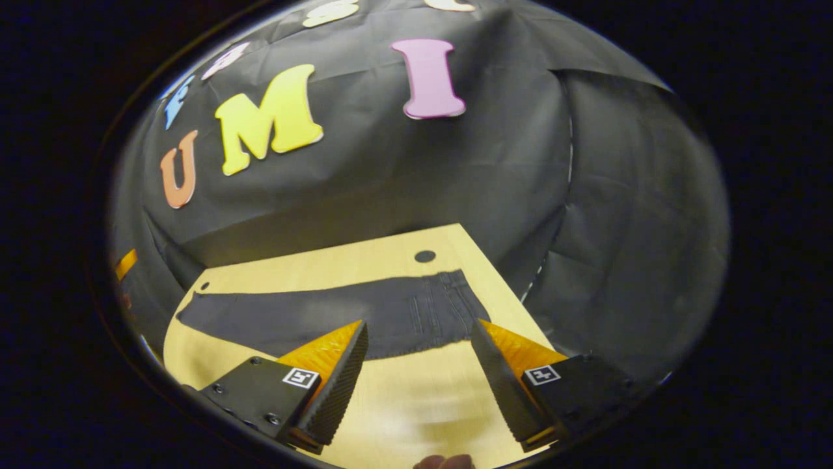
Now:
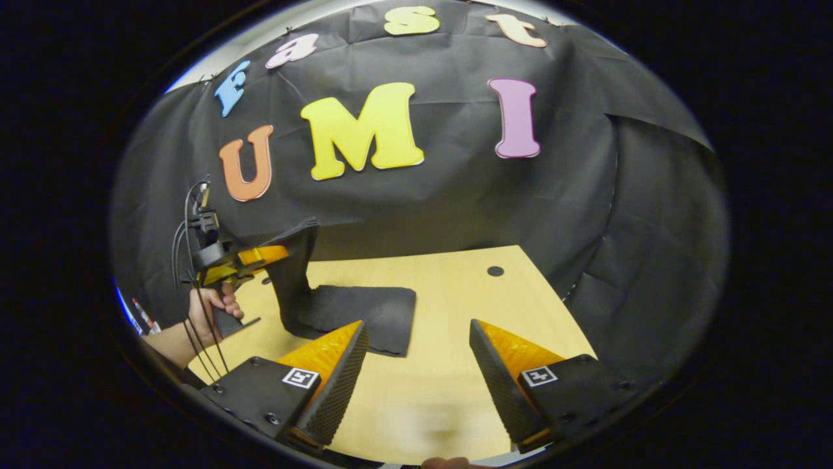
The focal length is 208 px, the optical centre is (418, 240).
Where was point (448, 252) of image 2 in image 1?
[371, 239]
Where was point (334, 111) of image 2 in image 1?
[241, 105]
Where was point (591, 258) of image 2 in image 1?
[556, 234]
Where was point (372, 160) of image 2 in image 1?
[272, 145]
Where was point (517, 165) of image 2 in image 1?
[439, 128]
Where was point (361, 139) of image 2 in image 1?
[262, 126]
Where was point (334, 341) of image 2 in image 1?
on the gripper
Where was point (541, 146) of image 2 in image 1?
[466, 104]
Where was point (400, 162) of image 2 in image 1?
[299, 142]
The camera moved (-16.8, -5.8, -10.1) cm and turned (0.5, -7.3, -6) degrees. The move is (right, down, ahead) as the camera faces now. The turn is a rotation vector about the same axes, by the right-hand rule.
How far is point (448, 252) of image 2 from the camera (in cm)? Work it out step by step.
Same point in image 1: (371, 239)
Lens distortion: small
With the camera's turn undone = (371, 239) rotated by (-0.5, 7.3, 6) degrees = (398, 237)
Shift in x = 398 - 448 = -50 px
Pixels from centre = 398 - 418 = -20 px
Depth = (focal length * move right - pixels from centre * move ahead) / shift = (208 * (-16.8) - (-20) * (-10.1)) / (-50) = (-3494.4 - 202) / (-50) = -3696.4 / (-50) = 73.9 cm
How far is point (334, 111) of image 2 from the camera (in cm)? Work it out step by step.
Same point in image 1: (241, 105)
Lens distortion: too large to triangulate
Estimated depth ~ 45.2 cm
